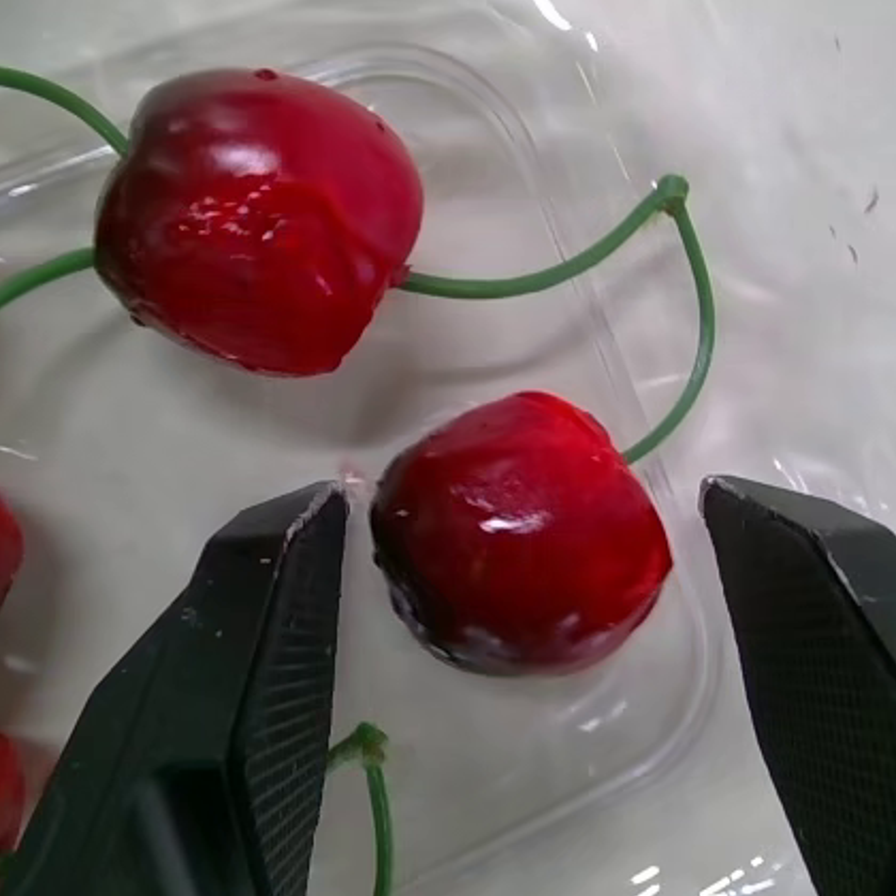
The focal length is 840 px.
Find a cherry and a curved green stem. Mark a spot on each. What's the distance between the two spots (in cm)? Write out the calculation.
Cherry: pixel (517, 530), depth ≈ 8.5 cm
Curved green stem: pixel (363, 745), depth ≈ 10.1 cm
Gap across the image ≈ 3.3 cm
Depth gap = 10.1 - 8.5 = 1.6 cm
Distance = √(gap across the image² + depth gap²) = √(3.3² + 1.6²) = 3.7 cm
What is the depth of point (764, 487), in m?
0.098
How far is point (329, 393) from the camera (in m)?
0.103
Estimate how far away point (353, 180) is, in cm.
8.3
